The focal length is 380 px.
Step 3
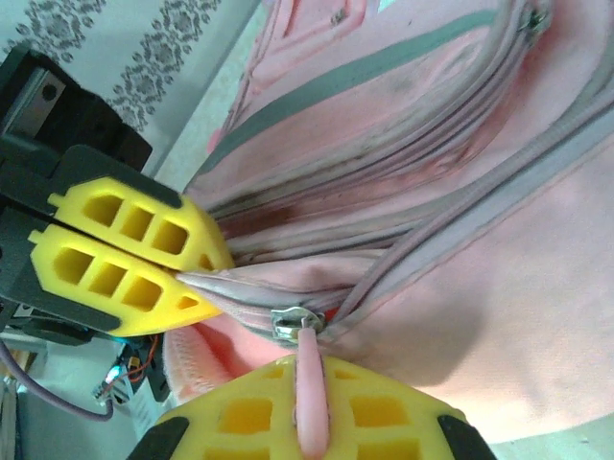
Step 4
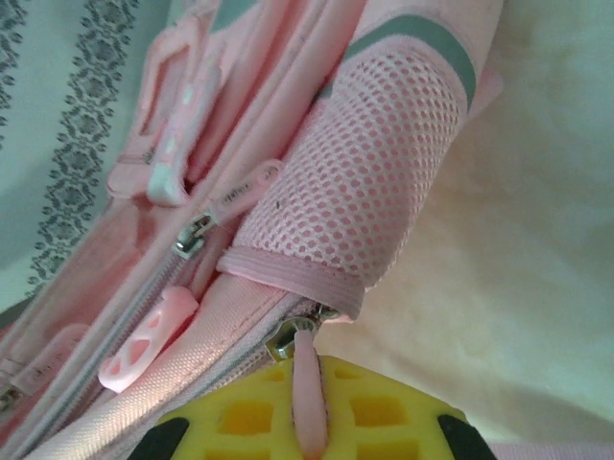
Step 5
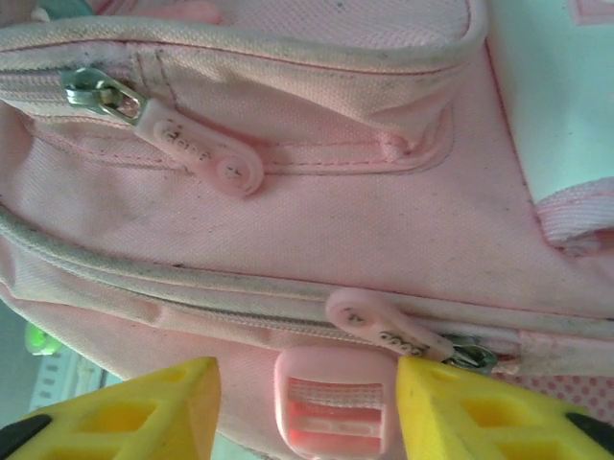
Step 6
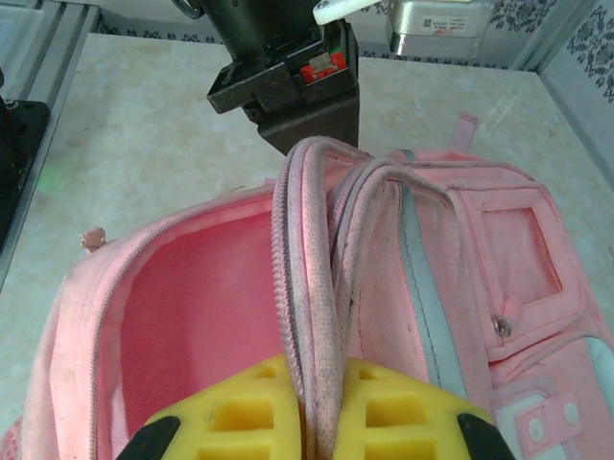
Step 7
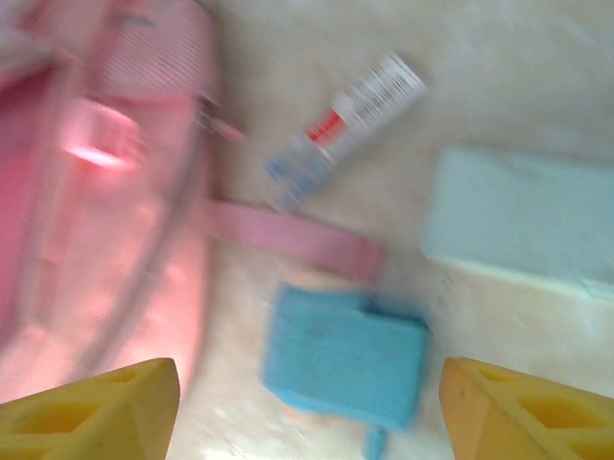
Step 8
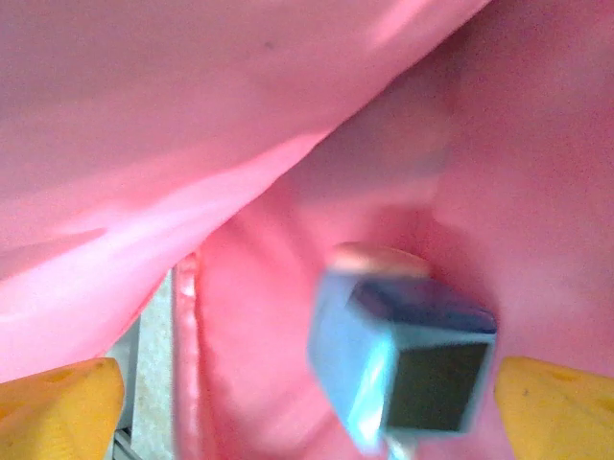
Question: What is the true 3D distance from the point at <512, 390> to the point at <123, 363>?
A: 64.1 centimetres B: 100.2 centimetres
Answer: A

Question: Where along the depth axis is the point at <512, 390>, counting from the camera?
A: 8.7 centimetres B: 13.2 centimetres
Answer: A

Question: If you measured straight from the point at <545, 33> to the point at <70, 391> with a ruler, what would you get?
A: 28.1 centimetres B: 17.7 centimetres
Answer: B

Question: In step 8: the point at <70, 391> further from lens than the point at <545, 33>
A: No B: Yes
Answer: A

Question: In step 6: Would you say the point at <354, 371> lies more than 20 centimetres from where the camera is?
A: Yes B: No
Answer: B

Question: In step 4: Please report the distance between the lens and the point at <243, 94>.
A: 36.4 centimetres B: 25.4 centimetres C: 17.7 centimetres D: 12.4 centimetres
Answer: C

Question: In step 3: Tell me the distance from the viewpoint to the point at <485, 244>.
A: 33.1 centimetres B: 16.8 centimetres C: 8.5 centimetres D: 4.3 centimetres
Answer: C

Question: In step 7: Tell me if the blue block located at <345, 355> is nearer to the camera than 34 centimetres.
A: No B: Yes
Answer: B

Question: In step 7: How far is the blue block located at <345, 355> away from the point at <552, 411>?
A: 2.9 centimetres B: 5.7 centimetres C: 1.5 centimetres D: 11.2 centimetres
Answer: D

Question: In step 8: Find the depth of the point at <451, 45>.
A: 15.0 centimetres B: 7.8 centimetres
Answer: A

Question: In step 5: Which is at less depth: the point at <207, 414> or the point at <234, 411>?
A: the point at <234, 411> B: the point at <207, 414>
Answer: B

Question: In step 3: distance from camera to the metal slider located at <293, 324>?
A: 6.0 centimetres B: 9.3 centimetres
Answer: B

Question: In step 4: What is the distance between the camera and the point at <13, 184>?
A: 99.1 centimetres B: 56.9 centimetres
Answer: B

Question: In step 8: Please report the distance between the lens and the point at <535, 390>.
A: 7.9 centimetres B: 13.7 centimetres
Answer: A

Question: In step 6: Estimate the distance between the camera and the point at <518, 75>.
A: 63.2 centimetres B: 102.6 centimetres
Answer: A

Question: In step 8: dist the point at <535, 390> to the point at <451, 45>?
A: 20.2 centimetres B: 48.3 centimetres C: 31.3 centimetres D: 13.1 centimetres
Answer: D

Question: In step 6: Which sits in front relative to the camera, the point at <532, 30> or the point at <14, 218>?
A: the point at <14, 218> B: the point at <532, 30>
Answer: A

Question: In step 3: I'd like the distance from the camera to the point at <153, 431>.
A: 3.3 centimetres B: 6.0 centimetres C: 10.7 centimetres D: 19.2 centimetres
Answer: B

